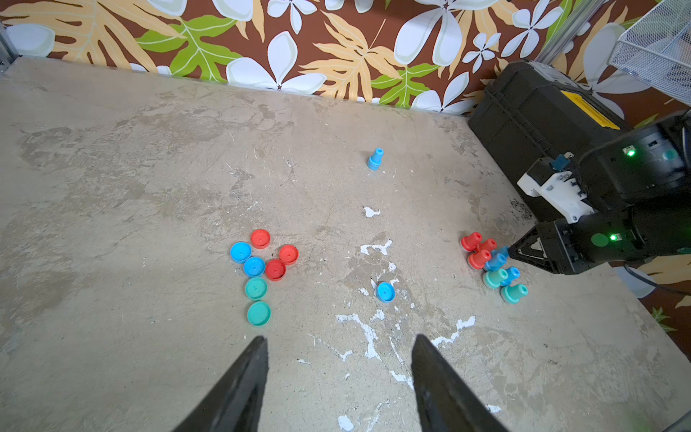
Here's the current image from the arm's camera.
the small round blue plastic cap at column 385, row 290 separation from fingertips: 27 centimetres
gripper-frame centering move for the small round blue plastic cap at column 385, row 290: right 6 centimetres, down 16 centimetres
